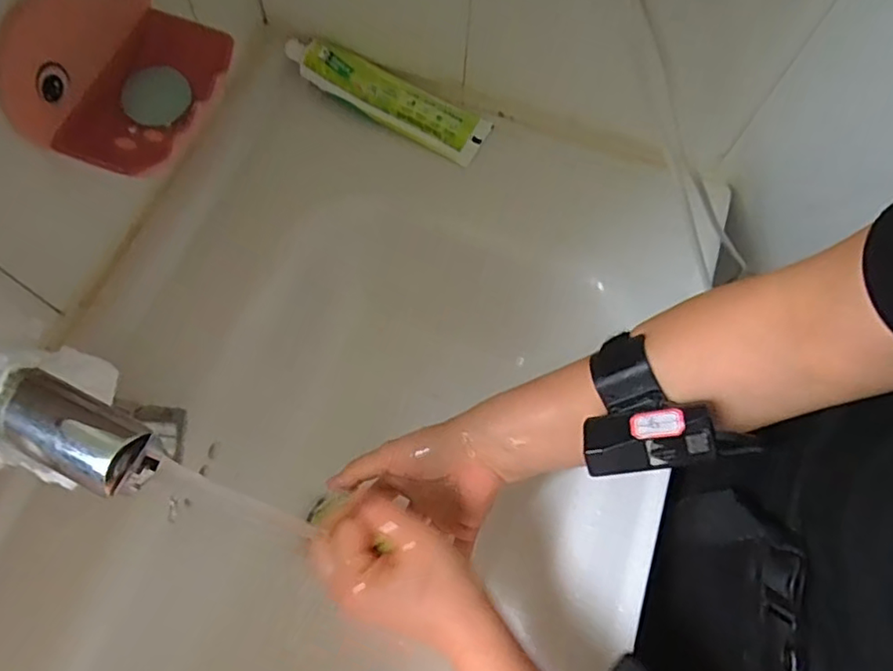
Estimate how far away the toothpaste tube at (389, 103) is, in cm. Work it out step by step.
Edge pixels: (285, 46), (480, 145)
Actual size ~ 21.2 cm
Size in the image = sqrt((480 - 285)**2 + (145 - 46)**2) = 219 px
Focal length ~ 590 px
Depth = focal length * actual size / size in the image = 590 * 21.2 / 219 = 57.1 cm
